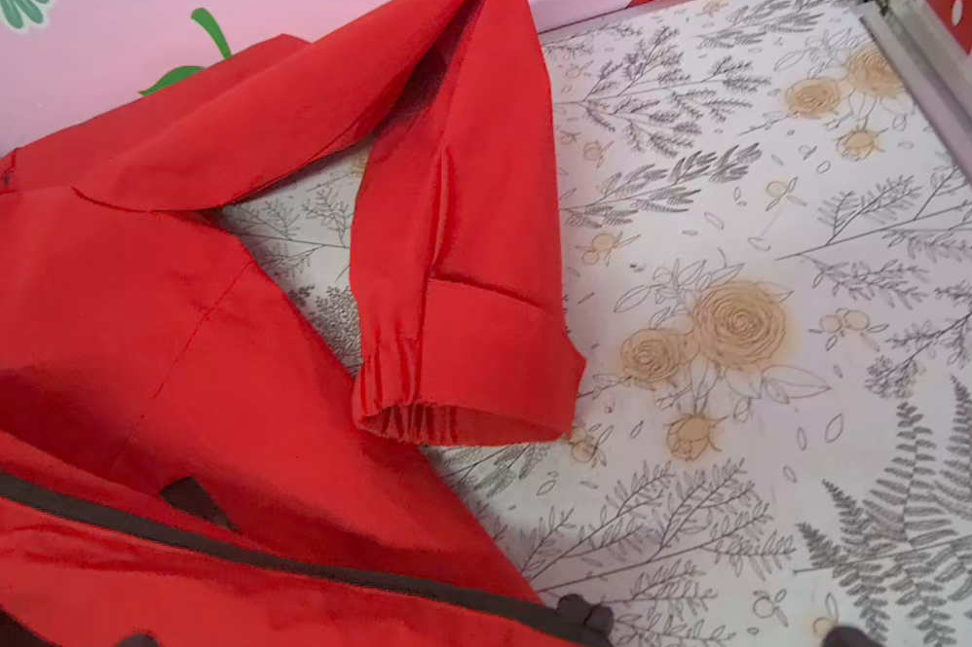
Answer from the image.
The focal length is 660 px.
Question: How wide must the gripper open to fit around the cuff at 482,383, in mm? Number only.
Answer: 91

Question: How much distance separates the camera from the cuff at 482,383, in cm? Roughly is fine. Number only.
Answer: 26

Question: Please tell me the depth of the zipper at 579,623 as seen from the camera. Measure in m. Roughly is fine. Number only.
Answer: 0.21

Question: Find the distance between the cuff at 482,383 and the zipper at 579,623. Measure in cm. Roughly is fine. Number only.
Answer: 9

